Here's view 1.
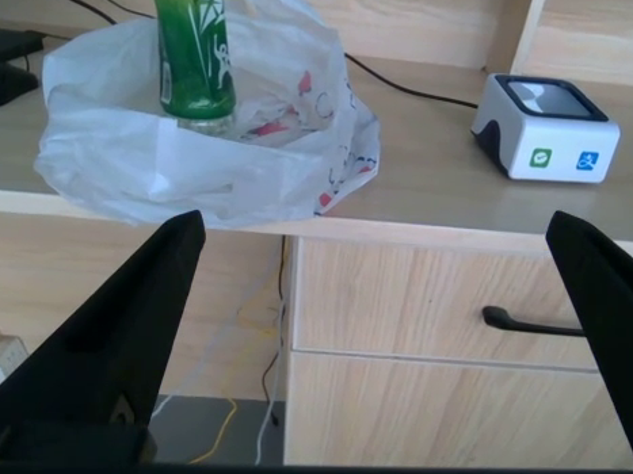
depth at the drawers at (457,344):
14.1 in.
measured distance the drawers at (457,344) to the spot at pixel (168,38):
13.7 in.
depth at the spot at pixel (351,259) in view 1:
12.3 in.
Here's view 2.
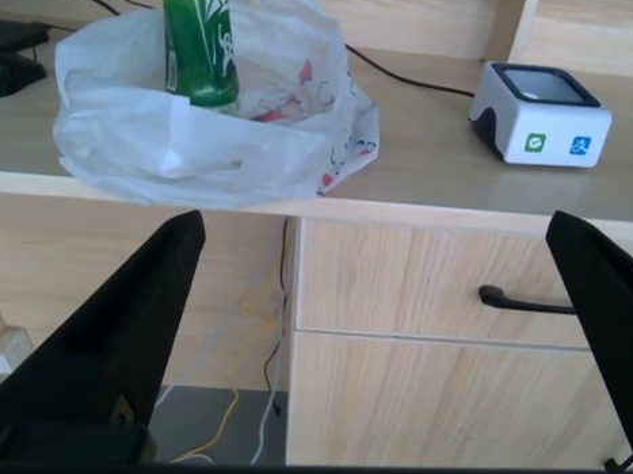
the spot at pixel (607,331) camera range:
3.8 in.
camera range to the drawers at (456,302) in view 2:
14.0 in.
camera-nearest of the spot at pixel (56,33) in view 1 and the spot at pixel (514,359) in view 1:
The spot at pixel (514,359) in view 1.
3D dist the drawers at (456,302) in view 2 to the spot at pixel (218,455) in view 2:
34.0 in.
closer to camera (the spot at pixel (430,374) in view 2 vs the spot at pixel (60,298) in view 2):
The spot at pixel (430,374) in view 2.
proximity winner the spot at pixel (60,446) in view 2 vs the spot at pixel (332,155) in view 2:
The spot at pixel (60,446) in view 2.
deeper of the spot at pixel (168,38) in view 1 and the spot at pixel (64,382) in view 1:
The spot at pixel (168,38) in view 1.
